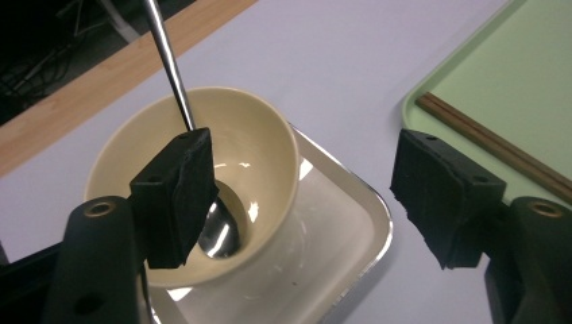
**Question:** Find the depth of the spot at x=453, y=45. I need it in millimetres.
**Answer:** about 275 millimeters

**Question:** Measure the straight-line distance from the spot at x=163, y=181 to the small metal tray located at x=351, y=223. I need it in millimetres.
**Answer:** about 154 millimeters

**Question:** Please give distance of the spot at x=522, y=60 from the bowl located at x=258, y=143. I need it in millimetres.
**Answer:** about 243 millimeters

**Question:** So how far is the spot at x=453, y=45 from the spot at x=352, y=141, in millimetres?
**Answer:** about 146 millimeters

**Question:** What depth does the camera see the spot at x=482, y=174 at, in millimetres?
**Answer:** about 76 millimeters

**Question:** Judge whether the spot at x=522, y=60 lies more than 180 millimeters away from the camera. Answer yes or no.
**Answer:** yes

